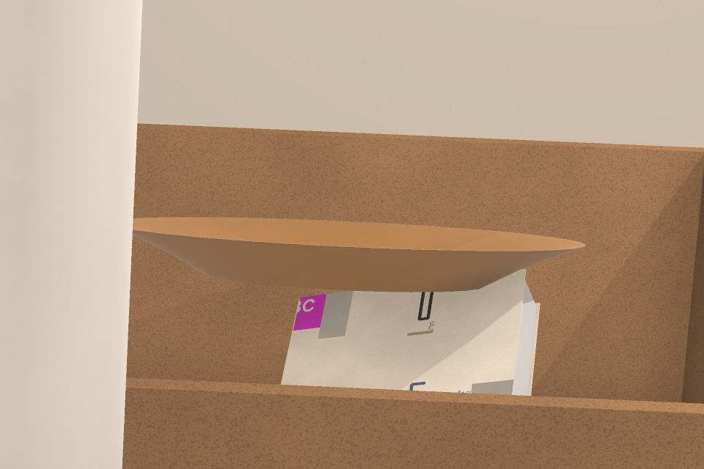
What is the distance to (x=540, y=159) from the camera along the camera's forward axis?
103.2cm

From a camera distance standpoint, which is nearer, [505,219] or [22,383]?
[22,383]

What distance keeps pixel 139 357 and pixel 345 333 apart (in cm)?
21.6

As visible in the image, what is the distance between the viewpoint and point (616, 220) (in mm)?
1041

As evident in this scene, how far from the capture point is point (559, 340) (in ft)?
3.49

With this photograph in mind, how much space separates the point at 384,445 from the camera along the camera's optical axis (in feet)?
2.17

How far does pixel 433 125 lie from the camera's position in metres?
4.49

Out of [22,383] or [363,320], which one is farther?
[363,320]

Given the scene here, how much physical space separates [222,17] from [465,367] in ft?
12.04

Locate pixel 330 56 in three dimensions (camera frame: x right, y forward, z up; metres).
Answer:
(-0.052, 4.464, 0.429)

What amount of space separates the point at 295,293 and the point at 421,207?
8.9cm

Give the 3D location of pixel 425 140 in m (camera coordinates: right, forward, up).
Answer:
(0.041, 1.031, 0.053)

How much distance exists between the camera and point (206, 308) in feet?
3.49

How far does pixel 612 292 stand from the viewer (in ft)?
3.46

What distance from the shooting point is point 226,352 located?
1.07m

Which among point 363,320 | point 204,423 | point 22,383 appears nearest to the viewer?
point 22,383

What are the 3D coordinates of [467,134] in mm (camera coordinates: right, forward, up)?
(281, 4492, 243)

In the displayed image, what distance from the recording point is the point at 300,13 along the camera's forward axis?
4.44 m

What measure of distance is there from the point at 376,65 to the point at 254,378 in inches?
134.80

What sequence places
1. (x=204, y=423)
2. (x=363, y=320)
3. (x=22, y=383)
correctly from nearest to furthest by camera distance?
1. (x=22, y=383)
2. (x=204, y=423)
3. (x=363, y=320)

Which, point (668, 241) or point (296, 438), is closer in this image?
point (296, 438)

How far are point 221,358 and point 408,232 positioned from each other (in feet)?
0.47

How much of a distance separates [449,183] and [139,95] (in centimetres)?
355.2
